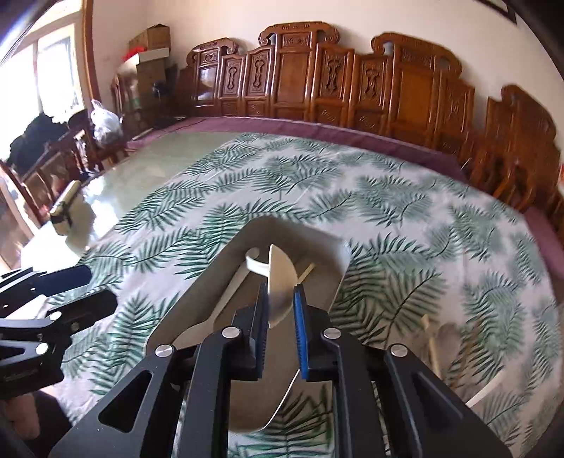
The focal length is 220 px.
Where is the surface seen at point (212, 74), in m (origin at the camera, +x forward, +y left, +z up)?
(1.227, 0.516, 1.224)

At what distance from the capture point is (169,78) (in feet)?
4.38

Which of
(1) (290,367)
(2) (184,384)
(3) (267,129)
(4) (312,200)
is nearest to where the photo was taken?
(2) (184,384)

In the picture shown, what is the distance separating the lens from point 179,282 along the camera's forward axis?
25.5 centimetres

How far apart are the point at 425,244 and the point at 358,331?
0.626 feet

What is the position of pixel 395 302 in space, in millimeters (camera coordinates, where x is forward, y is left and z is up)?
(225, -136, -77)

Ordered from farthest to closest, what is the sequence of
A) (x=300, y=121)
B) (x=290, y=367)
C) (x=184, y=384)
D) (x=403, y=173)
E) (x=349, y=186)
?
(x=300, y=121) → (x=403, y=173) → (x=349, y=186) → (x=290, y=367) → (x=184, y=384)

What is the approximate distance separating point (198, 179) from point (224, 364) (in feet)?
1.47

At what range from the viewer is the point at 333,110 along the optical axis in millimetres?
1043

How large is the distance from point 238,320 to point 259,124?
1.21m

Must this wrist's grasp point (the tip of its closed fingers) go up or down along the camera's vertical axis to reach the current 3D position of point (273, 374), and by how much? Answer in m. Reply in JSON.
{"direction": "down", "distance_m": 0.094}

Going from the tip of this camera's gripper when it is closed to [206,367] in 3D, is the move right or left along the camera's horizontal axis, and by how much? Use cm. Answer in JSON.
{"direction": "left", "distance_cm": 2.5}

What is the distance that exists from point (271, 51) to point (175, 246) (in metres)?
1.37

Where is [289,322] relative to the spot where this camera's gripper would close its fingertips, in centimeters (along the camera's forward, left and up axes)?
(8.8, -0.8, -5.3)

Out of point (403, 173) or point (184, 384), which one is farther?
point (403, 173)

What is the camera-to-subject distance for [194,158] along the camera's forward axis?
0.53 metres

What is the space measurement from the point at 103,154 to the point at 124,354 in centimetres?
168.3

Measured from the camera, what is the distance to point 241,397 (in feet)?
0.53

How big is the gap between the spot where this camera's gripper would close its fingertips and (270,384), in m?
0.11

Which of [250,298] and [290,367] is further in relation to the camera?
[250,298]

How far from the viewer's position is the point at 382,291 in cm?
23.7

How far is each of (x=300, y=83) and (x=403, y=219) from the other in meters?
1.13

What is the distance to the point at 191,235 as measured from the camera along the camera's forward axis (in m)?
0.32

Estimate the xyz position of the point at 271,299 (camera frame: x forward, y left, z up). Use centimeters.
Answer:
(11.2, 0.5, -3.3)

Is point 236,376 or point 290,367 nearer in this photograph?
point 236,376

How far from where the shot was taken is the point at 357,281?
0.821 feet

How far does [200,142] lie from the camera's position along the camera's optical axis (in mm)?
624
